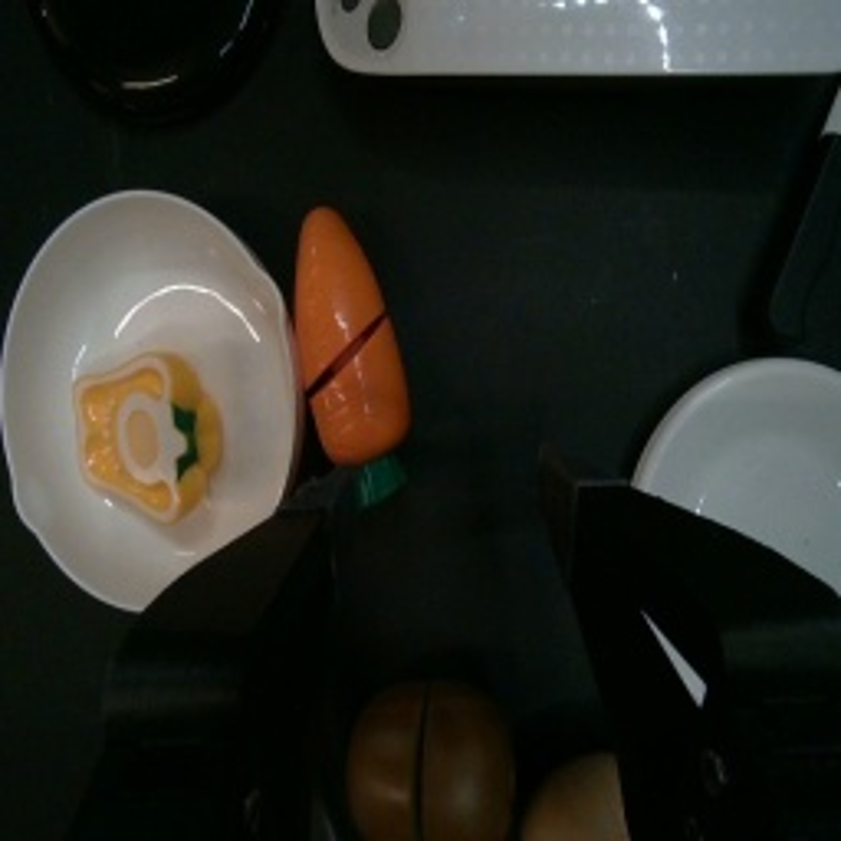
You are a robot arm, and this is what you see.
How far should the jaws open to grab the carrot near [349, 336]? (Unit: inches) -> Approx. 1.3 in.
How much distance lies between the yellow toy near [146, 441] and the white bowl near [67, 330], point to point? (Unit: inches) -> Approx. 2.1 in.
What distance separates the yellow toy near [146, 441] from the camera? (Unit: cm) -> Approx. 19.3 cm.
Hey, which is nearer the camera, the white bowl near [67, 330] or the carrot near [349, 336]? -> The carrot.
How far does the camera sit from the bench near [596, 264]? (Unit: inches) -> Approx. 8.0 in.
